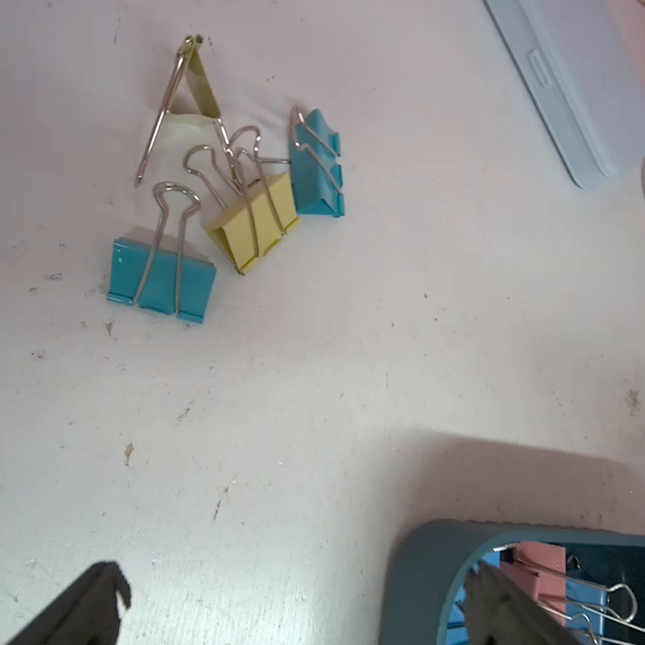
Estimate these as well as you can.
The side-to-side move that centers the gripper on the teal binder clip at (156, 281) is 7 cm left.
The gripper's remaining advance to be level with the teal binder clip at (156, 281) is 14 cm.
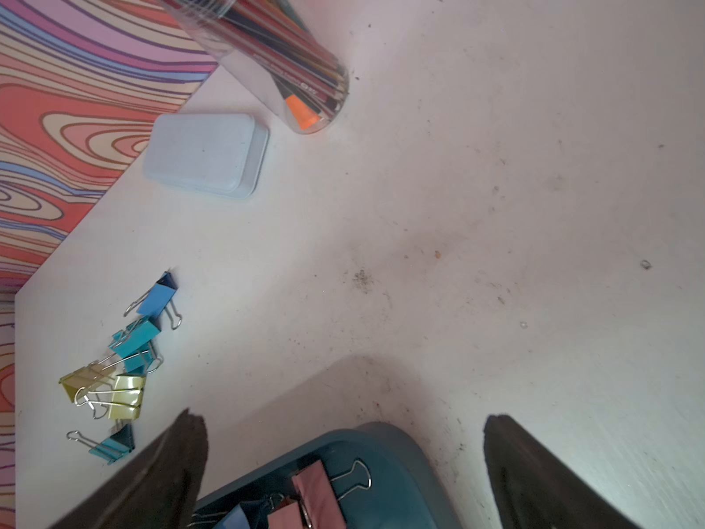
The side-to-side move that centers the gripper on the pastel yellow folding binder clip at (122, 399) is 30 cm left.
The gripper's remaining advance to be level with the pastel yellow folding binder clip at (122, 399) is 21 cm.
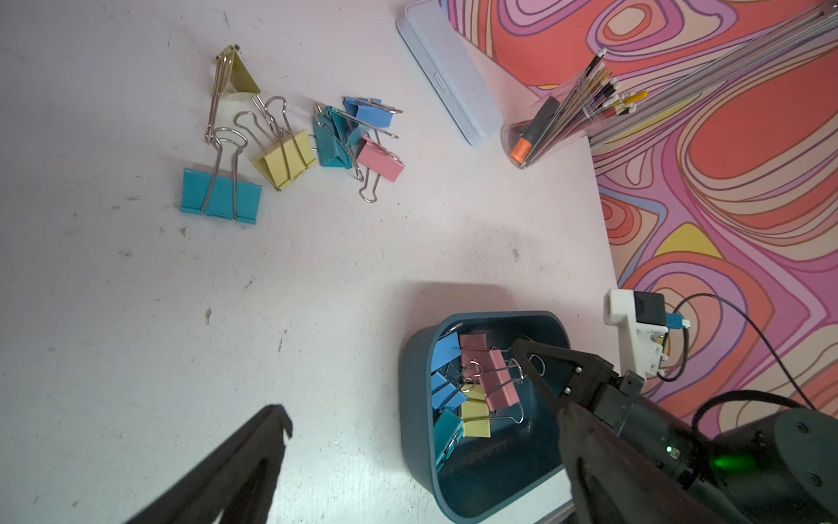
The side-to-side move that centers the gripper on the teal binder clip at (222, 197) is 16 cm left.
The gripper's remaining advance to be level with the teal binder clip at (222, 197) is 16 cm.
